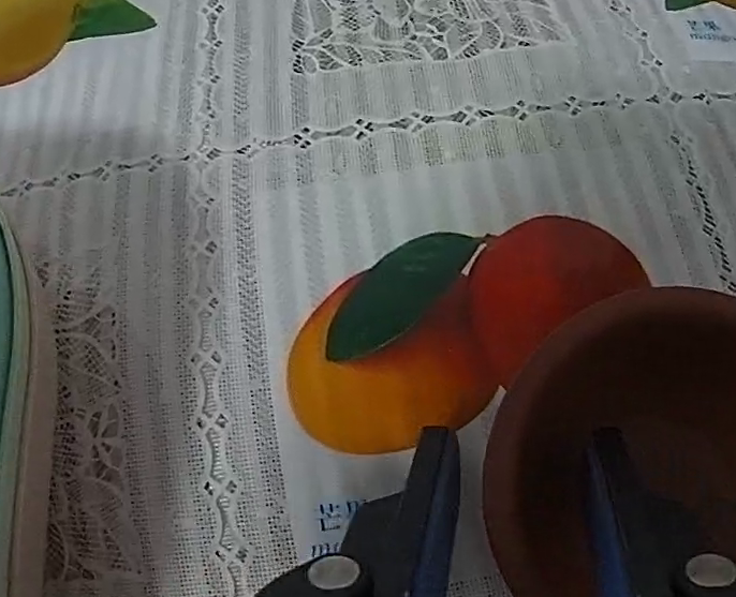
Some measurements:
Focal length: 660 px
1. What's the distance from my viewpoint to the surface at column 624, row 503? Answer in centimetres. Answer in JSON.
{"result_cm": 8.8}
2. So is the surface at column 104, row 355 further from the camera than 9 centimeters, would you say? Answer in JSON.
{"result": true}
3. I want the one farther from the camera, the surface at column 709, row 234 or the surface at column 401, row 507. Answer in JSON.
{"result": "surface at column 709, row 234"}
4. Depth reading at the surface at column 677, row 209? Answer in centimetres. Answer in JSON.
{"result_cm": 14.8}
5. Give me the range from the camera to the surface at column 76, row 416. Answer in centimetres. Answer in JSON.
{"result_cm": 13.9}
